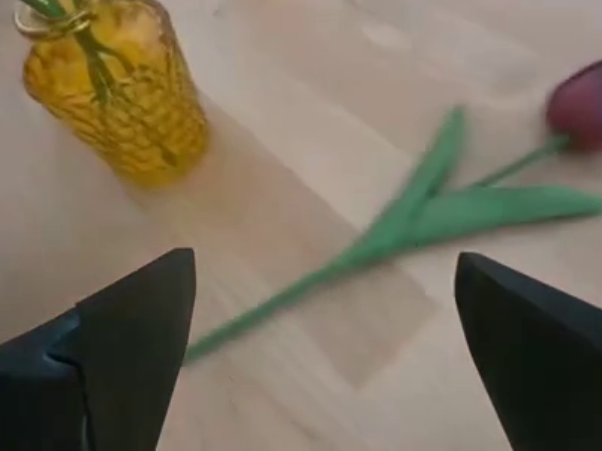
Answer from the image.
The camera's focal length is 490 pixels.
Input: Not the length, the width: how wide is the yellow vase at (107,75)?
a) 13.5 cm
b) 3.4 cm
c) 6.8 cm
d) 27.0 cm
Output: c) 6.8 cm
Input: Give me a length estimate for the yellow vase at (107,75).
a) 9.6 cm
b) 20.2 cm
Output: a) 9.6 cm
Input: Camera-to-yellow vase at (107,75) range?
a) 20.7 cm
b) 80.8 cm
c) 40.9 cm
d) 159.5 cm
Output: a) 20.7 cm
